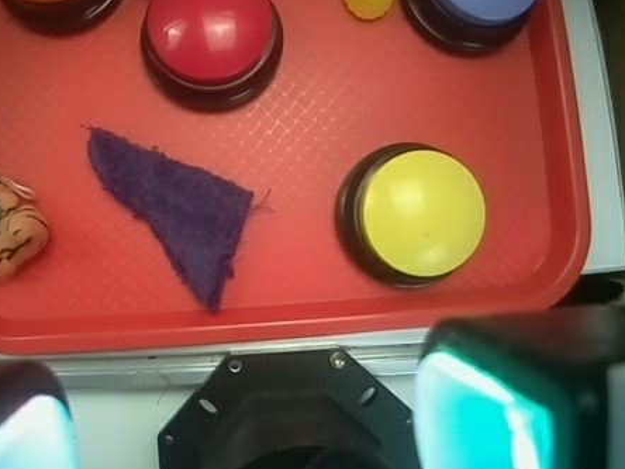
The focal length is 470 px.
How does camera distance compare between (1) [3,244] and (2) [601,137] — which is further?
(2) [601,137]

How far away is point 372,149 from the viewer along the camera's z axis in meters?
0.30

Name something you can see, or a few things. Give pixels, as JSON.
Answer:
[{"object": "black round mount", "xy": [294, 445]}]

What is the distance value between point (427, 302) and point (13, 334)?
252 millimetres

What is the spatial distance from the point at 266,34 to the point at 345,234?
0.413ft

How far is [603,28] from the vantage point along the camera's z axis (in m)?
0.34

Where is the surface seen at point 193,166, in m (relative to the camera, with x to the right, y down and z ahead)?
(-0.071, -0.041, 0.273)

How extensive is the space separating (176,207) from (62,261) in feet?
0.26

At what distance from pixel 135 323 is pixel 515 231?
0.25 meters

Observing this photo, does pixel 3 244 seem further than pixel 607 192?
No

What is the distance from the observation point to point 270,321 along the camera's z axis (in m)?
0.28

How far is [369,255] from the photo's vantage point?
0.28 m

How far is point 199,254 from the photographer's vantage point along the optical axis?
26.9cm

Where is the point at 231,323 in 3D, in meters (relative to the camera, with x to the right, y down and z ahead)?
(-0.047, 0.053, 0.274)

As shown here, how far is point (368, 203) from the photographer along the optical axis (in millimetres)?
267

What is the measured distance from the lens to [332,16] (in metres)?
0.30

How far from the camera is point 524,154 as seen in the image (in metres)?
0.32
